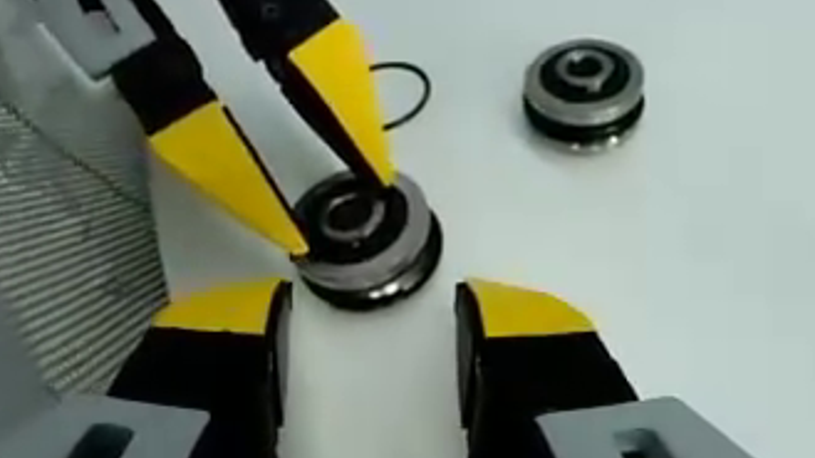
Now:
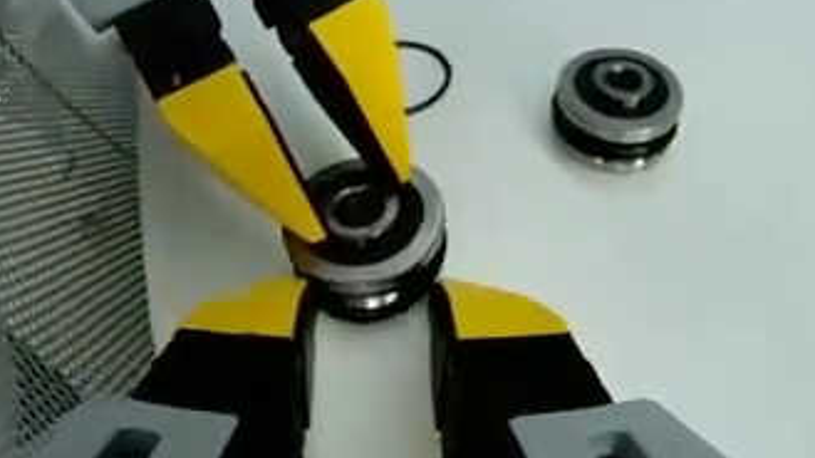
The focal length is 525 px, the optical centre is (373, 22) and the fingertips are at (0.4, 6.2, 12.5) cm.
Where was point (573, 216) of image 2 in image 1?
[551, 199]
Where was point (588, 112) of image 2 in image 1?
[554, 102]
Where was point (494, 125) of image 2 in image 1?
[472, 125]
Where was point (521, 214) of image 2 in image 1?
[504, 202]
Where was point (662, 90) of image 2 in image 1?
[623, 71]
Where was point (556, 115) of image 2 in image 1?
[526, 108]
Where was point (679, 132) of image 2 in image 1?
[646, 107]
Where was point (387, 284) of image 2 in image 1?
[378, 279]
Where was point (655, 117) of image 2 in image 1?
[618, 97]
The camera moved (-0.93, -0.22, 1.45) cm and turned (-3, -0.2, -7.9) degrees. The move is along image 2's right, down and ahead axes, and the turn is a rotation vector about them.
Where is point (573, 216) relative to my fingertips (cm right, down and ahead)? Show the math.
Match in image 1: (551, 199)
Lens distortion: too large to triangulate
Estimated depth: about 13.3 cm
Right of the camera: about 5.6 cm
Down from the camera: about 5.5 cm
Offset = (right, down, depth) - fingertips = (5.6, 5.5, 13.3) - (0.4, 6.2, 12.5) = (5.2, -0.7, 0.8) cm
Would closing now pinch that exact spot? no
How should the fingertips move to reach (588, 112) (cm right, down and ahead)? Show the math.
Match in image 1: (554, 102)
Lens distortion: too large to triangulate
Estimated depth: about 14.4 cm
Right of the camera: about 6.3 cm
Down from the camera: about 2.7 cm
Offset = (right, down, depth) - fingertips = (6.3, 2.7, 14.4) - (0.4, 6.2, 12.5) = (5.9, -3.5, 1.9) cm
Would closing now pinch that exact spot? no
